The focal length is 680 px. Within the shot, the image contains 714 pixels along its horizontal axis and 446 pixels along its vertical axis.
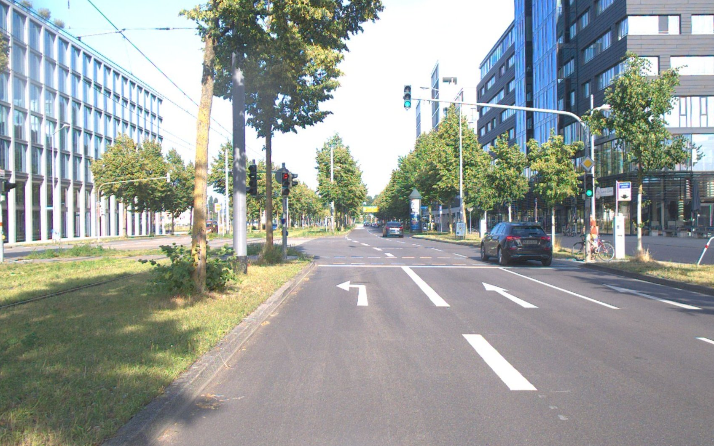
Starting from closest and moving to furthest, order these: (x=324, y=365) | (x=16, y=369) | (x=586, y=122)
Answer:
(x=16, y=369) → (x=324, y=365) → (x=586, y=122)

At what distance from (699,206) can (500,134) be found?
20.9m

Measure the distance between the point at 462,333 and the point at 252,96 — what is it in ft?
44.4

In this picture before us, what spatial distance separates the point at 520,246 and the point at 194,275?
13.2 m

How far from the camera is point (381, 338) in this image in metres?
8.71

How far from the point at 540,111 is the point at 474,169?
23.4 m

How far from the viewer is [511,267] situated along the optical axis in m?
22.2

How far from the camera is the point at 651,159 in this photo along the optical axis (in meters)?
20.7

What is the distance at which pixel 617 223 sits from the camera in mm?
27896

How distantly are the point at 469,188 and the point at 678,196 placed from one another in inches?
755

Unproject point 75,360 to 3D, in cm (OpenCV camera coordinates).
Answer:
(-264, 123, 645)

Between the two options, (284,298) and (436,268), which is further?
(436,268)

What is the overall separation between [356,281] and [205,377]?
1052 centimetres

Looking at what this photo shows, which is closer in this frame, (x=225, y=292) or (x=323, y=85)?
(x=225, y=292)

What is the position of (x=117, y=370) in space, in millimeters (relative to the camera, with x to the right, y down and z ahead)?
(-2142, 1256, 6145)

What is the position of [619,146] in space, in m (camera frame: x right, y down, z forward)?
(8.59, -2.37, 22.02)

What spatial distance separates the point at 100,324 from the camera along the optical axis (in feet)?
29.7

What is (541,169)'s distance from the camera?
100 ft

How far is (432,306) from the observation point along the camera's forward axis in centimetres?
1205

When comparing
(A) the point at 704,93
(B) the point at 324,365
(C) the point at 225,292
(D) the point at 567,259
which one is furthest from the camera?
(A) the point at 704,93

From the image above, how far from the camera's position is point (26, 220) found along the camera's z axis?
77.8 metres

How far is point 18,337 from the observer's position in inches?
305

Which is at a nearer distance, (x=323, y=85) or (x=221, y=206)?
(x=323, y=85)
